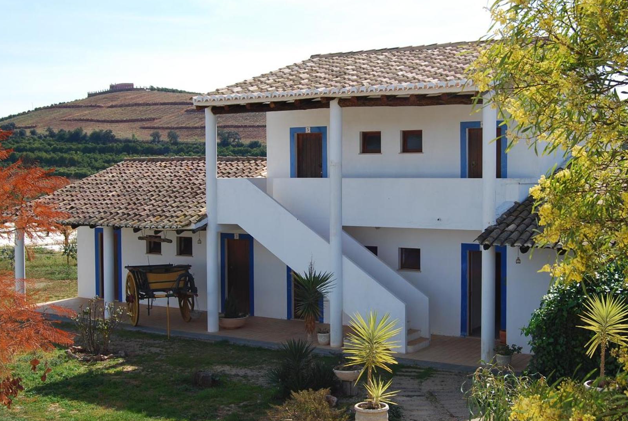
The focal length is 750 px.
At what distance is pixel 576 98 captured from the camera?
3.78 metres

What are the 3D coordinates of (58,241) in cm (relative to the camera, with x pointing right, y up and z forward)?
(-1299, -159, 3893)

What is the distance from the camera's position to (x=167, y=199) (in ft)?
65.8

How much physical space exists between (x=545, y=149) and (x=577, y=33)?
65cm

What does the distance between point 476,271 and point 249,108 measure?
6060 millimetres

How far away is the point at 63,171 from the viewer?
168ft

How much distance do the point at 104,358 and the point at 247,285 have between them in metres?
4.98

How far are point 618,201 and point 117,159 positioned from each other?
181ft

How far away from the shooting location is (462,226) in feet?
48.3

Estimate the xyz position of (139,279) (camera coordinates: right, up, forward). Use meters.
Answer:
(-4.04, -1.61, 17.65)

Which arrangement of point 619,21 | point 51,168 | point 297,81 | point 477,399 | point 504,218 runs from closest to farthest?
1. point 619,21
2. point 477,399
3. point 51,168
4. point 504,218
5. point 297,81

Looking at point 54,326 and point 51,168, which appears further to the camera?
point 54,326

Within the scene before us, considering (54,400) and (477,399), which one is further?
(54,400)

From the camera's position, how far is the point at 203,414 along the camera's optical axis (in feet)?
37.0

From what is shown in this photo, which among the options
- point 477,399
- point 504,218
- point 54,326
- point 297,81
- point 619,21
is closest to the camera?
point 619,21

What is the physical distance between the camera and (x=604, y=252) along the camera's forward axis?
13.2ft

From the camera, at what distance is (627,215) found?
386 centimetres

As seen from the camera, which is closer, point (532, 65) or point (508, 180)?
point (532, 65)

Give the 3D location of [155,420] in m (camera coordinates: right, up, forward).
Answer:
(-2.30, -3.07, 11.12)

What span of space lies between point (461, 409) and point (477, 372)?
3429 mm

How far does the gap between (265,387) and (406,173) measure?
6231 millimetres

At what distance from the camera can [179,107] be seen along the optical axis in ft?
243

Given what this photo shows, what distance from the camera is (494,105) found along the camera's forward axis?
4.55 meters
